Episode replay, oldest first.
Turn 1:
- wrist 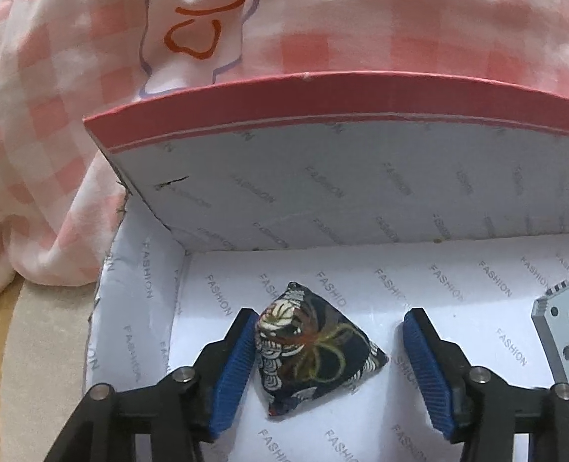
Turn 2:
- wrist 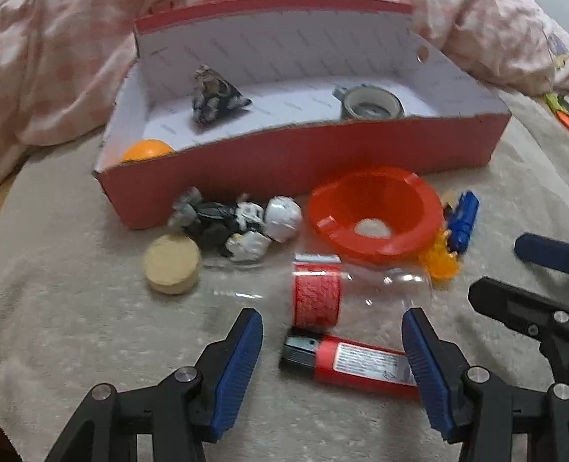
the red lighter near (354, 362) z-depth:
11.3 cm
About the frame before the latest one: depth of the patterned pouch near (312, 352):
9.0 cm
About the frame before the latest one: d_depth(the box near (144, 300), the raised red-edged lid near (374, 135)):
2.9 cm
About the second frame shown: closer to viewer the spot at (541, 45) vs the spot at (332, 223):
the spot at (332, 223)
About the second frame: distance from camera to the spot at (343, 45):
26.6 cm
